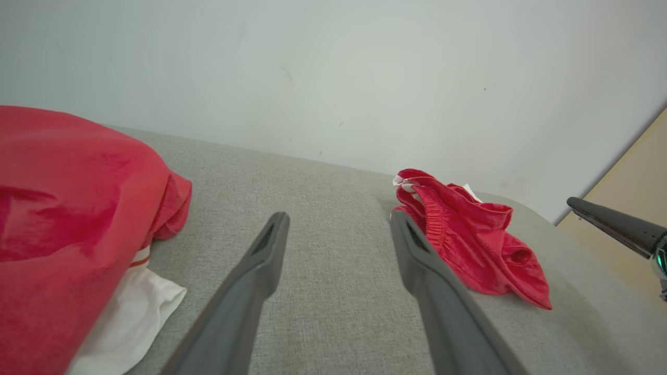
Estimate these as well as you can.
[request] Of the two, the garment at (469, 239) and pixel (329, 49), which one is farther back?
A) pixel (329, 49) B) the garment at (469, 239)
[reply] A
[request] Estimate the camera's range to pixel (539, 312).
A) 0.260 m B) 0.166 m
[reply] A
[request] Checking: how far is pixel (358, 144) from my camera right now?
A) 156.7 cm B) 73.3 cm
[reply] B
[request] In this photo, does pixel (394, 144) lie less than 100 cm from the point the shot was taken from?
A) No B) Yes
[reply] B
